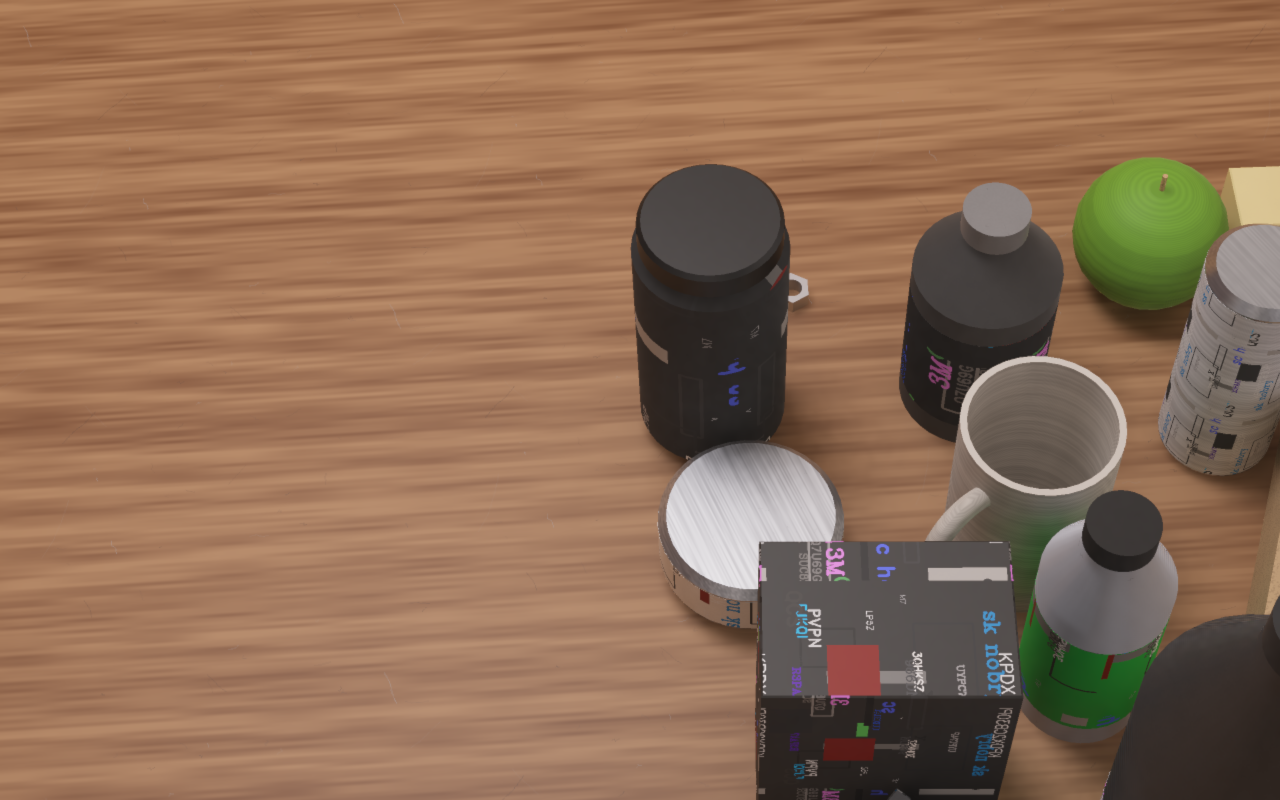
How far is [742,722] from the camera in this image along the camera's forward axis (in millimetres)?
985

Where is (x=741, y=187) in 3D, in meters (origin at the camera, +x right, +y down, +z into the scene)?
(0.044, -0.093, 0.961)

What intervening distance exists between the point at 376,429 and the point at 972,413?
0.971ft

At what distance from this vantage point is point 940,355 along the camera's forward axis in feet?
3.313

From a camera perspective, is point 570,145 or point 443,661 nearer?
point 443,661

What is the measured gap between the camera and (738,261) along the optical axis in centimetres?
93.9

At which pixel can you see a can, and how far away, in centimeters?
(733,520), 100.2 centimeters

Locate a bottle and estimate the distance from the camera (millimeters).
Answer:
(1096,619), 887 millimeters

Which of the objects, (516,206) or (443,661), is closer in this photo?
(443,661)

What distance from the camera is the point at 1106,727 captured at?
3.159 feet

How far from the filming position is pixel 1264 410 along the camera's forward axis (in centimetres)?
99.7

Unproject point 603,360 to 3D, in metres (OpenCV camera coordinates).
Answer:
(-0.018, -0.020, 1.095)

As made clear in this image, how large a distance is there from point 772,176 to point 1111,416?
0.273m

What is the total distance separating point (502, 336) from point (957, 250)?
0.248 metres

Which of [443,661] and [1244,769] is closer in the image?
[1244,769]

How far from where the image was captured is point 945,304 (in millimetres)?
983

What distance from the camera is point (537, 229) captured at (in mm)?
1141

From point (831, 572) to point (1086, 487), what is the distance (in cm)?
14.3

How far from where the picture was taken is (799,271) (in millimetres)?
1121
